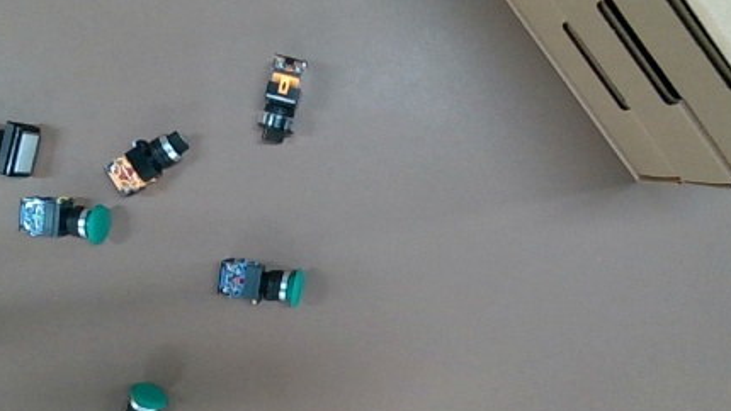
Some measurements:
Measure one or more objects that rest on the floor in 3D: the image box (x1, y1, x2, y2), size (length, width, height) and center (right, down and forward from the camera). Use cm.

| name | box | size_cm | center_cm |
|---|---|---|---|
| small blue robot | [218, 258, 306, 307] | [8.1, 3.7, 2.8] | [-10.0, 7.2, 63.1] |

